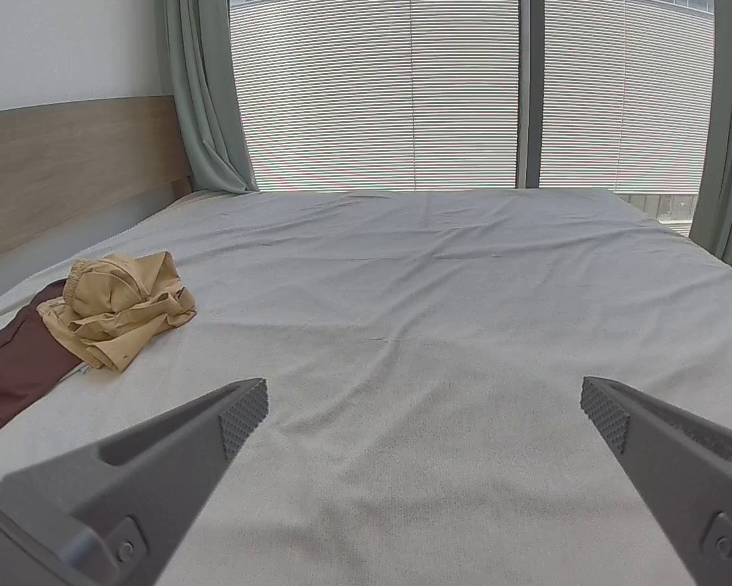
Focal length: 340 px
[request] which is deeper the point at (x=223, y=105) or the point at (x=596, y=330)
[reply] point at (x=223, y=105)
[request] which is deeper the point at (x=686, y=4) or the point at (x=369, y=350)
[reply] point at (x=686, y=4)
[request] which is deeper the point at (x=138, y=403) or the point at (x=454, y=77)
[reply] point at (x=454, y=77)
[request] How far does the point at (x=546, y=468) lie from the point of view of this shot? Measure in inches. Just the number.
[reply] 13.0
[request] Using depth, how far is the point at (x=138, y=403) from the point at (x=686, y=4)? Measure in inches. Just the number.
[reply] 88.2
